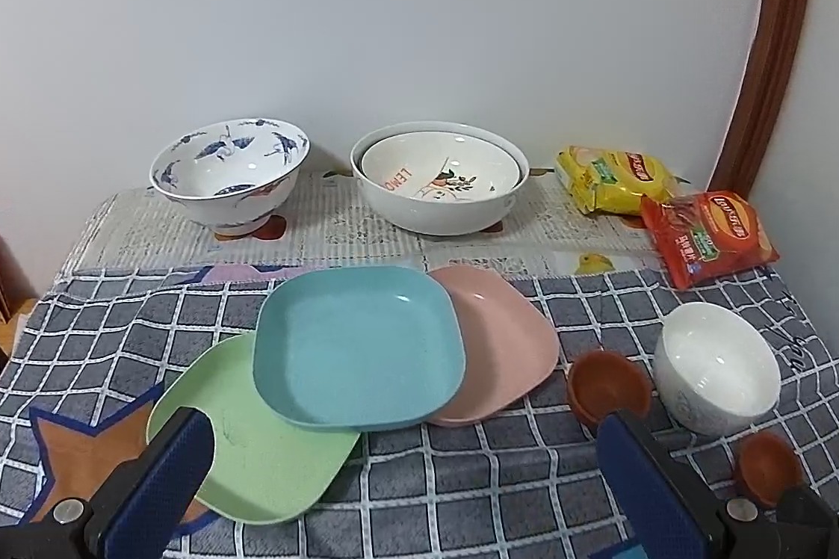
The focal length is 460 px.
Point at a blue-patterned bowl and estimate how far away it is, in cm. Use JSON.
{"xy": [233, 171], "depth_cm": 53.5}
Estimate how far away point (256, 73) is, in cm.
50.3
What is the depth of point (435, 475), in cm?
28.0
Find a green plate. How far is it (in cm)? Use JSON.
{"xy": [270, 468], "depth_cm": 29.2}
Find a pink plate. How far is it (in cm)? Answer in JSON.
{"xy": [511, 343], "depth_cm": 38.0}
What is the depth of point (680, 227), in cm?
44.3
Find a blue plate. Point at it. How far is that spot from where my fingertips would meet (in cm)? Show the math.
Where the fingertips would meet: at (404, 401), depth ~ 13.1 cm
Blue plate: at (353, 347), depth ~ 34.2 cm
Forward = object depth - fingertip depth = 34.2 - 13.1 = 21.1 cm
Right of the fingertips ~ -3.9 cm
Down from the fingertips ~ 1.4 cm
Distance = sqrt(forward**2 + right**2 + down**2) = sqrt(21.1**2 + (-3.9)**2 + 1.4**2) = 21.5 cm
